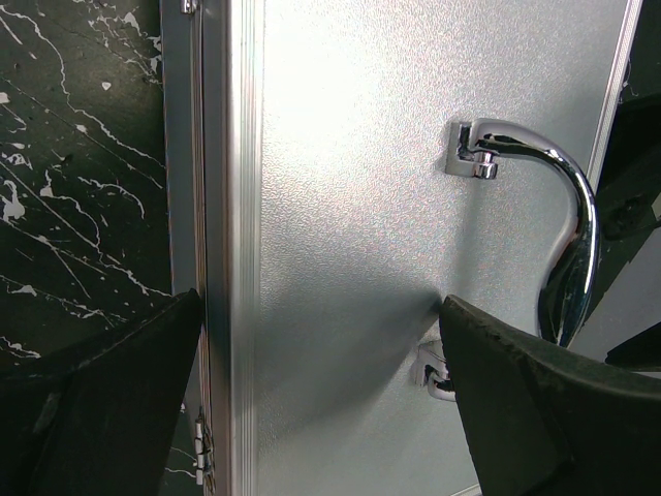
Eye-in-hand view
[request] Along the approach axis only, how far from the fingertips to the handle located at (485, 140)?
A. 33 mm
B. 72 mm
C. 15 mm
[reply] A
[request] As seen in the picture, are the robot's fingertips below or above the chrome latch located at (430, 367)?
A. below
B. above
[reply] B
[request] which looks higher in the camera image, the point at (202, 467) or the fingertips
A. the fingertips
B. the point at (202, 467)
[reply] A
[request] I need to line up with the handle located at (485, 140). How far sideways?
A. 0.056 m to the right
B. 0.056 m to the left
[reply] A
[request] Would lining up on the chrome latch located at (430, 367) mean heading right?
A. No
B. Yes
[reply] B
